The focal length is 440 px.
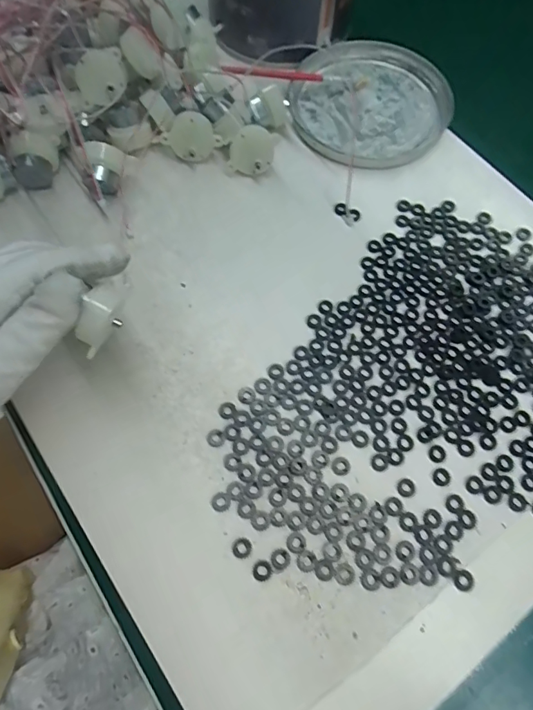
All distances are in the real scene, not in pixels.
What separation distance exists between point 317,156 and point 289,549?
0.923 feet

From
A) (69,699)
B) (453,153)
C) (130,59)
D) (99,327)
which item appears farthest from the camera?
(453,153)

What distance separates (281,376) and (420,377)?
89 millimetres

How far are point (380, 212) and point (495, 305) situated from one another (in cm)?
10.5

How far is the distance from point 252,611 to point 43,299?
0.613 ft

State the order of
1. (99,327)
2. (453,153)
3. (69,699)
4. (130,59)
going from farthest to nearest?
(453,153), (130,59), (69,699), (99,327)

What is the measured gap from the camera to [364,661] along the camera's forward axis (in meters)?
0.224

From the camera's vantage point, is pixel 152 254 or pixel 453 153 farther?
pixel 453 153

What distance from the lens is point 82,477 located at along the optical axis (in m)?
0.248

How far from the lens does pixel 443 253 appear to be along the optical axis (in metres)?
0.319

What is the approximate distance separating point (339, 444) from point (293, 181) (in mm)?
197

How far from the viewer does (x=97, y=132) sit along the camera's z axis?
1.095 feet

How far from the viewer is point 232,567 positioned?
23.7 centimetres

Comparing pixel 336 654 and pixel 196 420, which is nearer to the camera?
pixel 336 654

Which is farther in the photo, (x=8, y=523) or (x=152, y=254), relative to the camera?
(x=8, y=523)

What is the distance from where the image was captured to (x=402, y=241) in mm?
322

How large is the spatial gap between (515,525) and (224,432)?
0.174 metres

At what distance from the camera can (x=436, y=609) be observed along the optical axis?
234 millimetres

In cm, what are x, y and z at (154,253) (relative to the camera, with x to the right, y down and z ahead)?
(-7.8, -7.1, 31.0)

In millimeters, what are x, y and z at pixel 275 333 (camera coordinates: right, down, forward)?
(6, -14, 292)

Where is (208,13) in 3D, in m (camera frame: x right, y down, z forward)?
(-0.050, -0.297, 0.386)

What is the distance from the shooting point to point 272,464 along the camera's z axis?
0.853 ft

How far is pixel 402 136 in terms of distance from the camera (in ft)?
1.189
